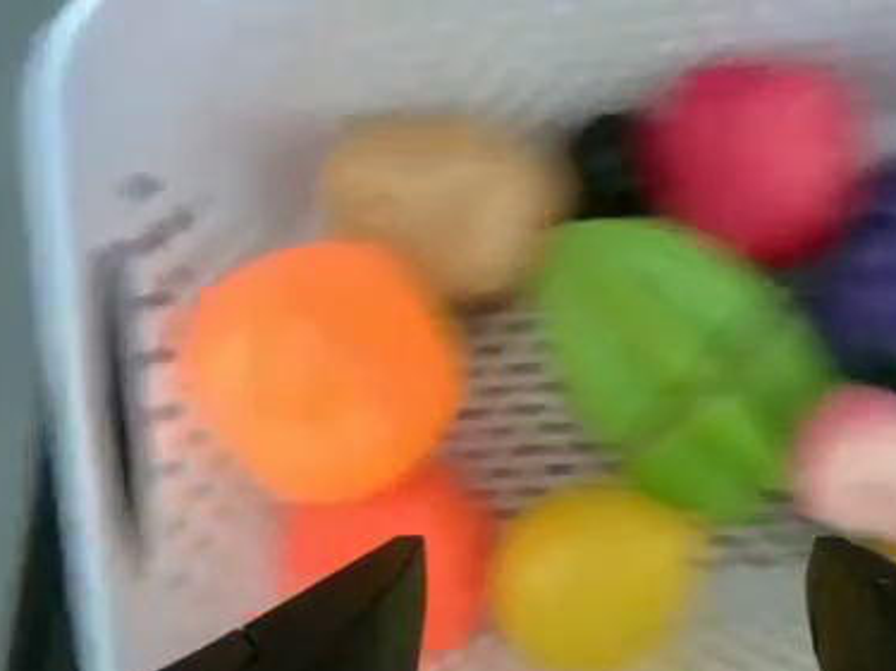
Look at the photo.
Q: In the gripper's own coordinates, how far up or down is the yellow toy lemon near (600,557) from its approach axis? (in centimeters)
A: The up/down move of the end effector in its own frame that lines it up with the yellow toy lemon near (600,557) is 2.1 cm down.
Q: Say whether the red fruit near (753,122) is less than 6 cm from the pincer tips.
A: no
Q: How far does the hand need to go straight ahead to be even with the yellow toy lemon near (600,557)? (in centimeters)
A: The approach-axis offset between the TCP and the yellow toy lemon near (600,557) is 4.3 cm.
